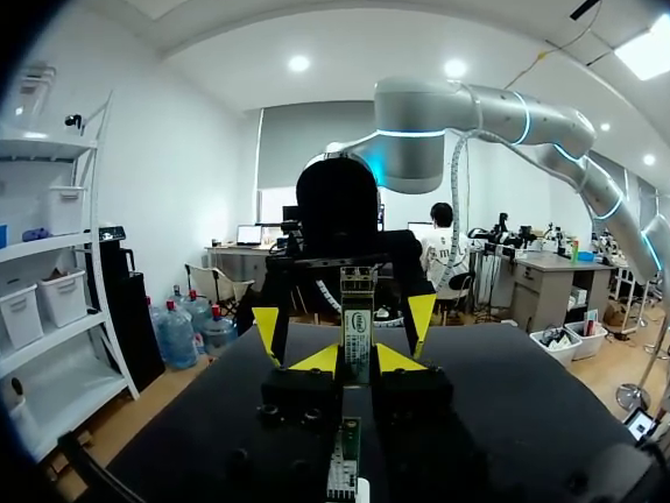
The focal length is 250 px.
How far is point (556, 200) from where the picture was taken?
2206 mm

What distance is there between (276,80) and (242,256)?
2.24 meters

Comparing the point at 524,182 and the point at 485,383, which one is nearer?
the point at 485,383

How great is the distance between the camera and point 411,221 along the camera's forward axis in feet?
9.01

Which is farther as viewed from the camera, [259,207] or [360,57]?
[259,207]

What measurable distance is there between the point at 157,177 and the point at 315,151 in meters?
1.91

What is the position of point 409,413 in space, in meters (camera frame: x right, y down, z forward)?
(0.027, 0.062, 0.075)

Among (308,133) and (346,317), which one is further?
(308,133)

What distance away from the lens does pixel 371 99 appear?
2671 mm

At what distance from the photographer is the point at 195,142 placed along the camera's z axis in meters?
2.11

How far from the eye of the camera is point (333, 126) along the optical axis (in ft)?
9.30

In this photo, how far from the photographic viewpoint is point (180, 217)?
203.4 cm

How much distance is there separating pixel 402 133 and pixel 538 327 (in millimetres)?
1958

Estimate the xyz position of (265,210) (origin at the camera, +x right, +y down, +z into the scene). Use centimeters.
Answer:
(-94.1, -55.0, 316.4)

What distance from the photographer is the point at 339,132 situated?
2831 mm

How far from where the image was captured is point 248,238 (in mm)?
2652

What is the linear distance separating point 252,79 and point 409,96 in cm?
264.8
